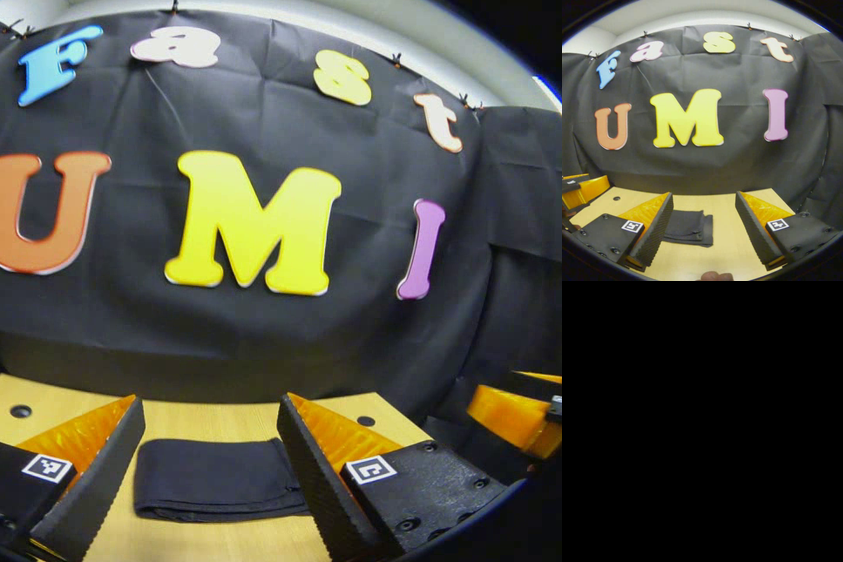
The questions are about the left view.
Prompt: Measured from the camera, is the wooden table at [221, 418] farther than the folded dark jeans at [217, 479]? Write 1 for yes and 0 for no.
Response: 1

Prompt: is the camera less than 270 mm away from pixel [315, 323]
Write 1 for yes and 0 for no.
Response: 0

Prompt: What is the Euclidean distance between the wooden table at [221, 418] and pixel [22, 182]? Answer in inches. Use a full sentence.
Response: Measured in 3D, the distance from the wooden table at [221, 418] to pixel [22, 182] is 32.1 in.

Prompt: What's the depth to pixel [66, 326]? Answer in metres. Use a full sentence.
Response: Pixel [66, 326] has a depth from the camera of 0.456 m.

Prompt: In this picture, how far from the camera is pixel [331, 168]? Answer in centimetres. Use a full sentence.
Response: The range from the camera to pixel [331, 168] is 58.3 cm.

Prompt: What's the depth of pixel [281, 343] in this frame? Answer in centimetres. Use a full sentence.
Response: The depth of pixel [281, 343] is 62.7 cm.

